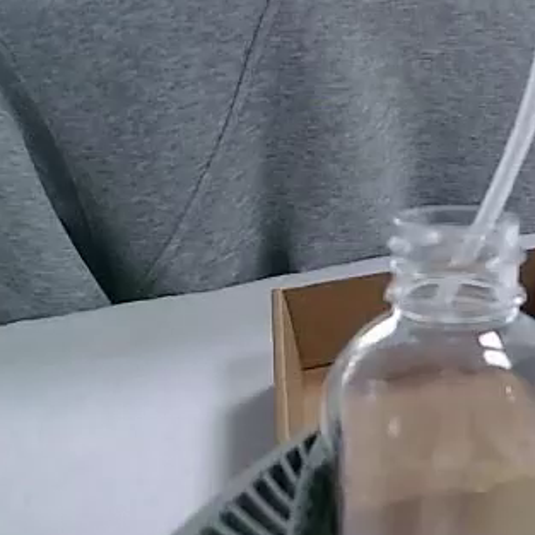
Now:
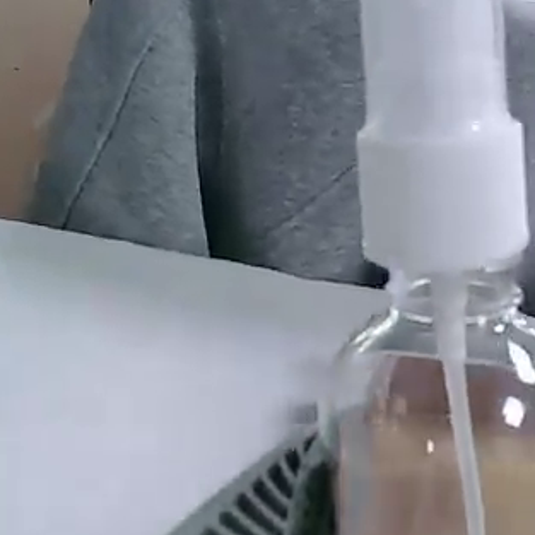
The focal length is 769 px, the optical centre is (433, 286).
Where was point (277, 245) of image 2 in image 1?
[167, 271]
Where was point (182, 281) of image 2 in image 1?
[88, 336]
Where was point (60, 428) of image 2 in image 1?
[7, 509]
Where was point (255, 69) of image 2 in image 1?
[75, 113]
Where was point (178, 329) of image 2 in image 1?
[96, 380]
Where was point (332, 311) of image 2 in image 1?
[241, 312]
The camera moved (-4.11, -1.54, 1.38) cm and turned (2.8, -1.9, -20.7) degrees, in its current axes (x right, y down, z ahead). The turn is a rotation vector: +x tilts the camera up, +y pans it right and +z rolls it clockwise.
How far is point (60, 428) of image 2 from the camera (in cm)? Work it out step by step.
Match in image 1: (7, 509)
Lens distortion: small
With the camera's turn undone = (7, 509) rotated by (-2.8, 1.9, 20.7) degrees = (-22, 385)
Disparity in x = -22 - 60 = -82 px
Pixels from centre = -22 - 433 = -455 px
Depth = (focal length * move right - pixels from centre * move ahead) / disparity = (769 * (-4.11) - (-455) * 1.38) / (-82) = (-3160.59 - (-627.9)) / (-82) = -2532.69 / (-82) = 30.9 cm
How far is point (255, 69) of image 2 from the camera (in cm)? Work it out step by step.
Match in image 1: (75, 113)
Lens distortion: small
With the camera's turn undone = (75, 113) rotated by (-2.8, 1.9, 20.7) degrees = (184, 46)
Disparity in x = 184 - 255 = -71 px
Pixels from centre = 184 - 433 = -249 px
Depth = (focal length * move right - pixels from centre * move ahead) / disparity = (769 * (-4.11) - (-249) * 1.38) / (-71) = (-3160.59 - (-343.62)) / (-71) = -2816.97 / (-71) = 39.7 cm
